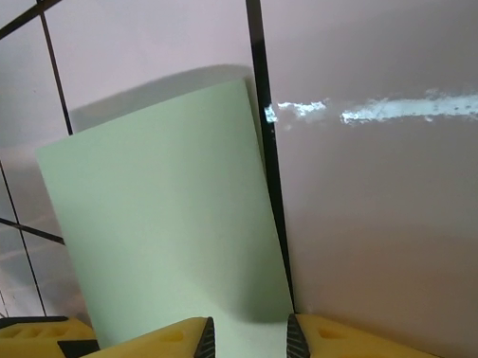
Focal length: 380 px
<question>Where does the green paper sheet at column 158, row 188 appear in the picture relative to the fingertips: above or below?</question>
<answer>above</answer>
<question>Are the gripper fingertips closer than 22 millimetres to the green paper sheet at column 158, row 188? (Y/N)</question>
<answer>N</answer>
